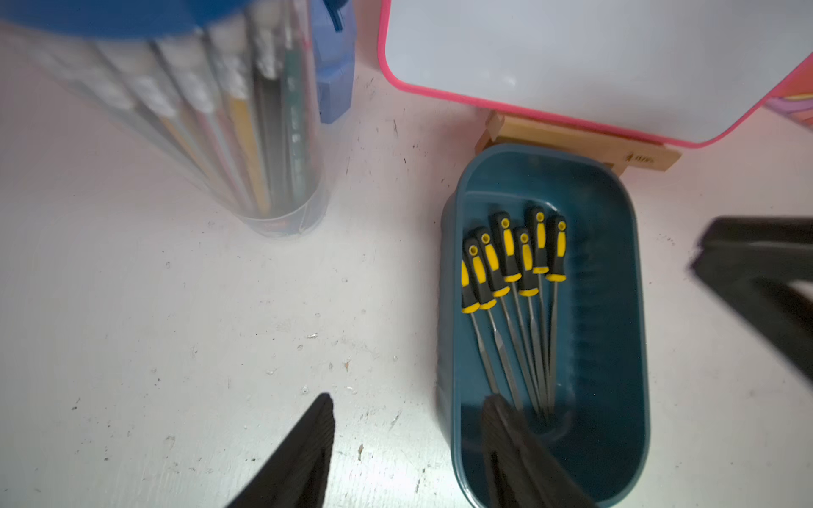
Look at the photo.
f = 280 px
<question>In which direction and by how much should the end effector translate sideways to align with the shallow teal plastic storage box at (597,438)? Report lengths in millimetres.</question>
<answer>159 mm to the right.</answer>
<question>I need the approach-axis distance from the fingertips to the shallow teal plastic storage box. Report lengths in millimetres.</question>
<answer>Approx. 83 mm.</answer>
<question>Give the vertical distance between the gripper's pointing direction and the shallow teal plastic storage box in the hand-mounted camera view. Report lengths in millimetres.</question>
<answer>151 mm down.</answer>
